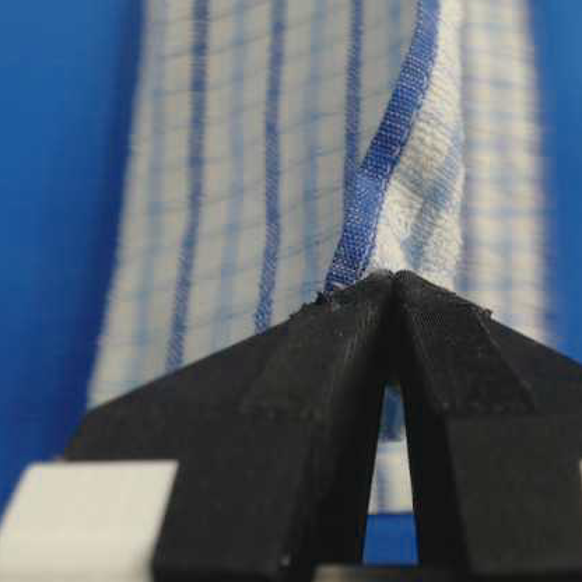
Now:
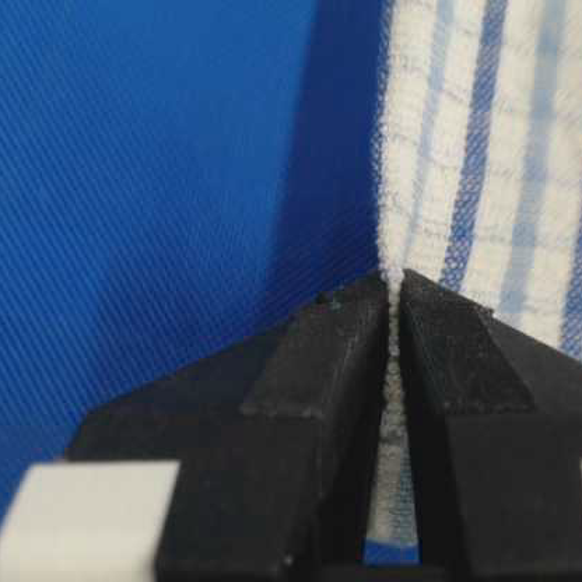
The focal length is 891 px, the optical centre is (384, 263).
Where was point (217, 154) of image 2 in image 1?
[39, 282]
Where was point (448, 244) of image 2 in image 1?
[211, 321]
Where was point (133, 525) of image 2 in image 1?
on the gripper
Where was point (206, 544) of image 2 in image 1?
on the gripper
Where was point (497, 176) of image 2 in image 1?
[243, 276]
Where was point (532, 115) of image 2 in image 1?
[265, 235]
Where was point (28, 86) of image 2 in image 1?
out of view
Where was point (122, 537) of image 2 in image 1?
on the gripper
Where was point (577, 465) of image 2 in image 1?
on the gripper
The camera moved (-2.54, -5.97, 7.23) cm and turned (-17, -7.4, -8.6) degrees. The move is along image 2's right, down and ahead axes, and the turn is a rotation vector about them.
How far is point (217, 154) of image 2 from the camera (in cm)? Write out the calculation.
In image 1: (39, 282)
Lens distortion: small
Corrected for the turn = (39, 282) rotated by (17, 7.4, 8.6) degrees = (174, -28)
Parallax in y = -28 − 154 = -182 px
Pixels from centre = -28 − 263 = -291 px
Depth = (focal length × move down − pixels from centre × move ahead) ÷ parallax = (891 × (-5.97) − (-291) × 7.23) ÷ (-182) = (-5319.27 − (-2103.93)) ÷ (-182) = -3215.34 ÷ (-182) = 17.7 cm
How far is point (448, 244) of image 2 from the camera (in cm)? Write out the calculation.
In image 1: (211, 321)
Lens distortion: small
Corrected for the turn = (211, 321) rotated by (17, 7.4, 8.6) degrees = (339, 36)
Parallax in y = 36 − 244 = -208 px
Pixels from centre = 36 − 263 = -227 px
Depth = (focal length × move down − pixels from centre × move ahead) ÷ parallax = (891 × (-5.97) − (-227) × 7.23) ÷ (-208) = (-5319.27 − (-1641.21)) ÷ (-208) = -3678.06 ÷ (-208) = 17.7 cm
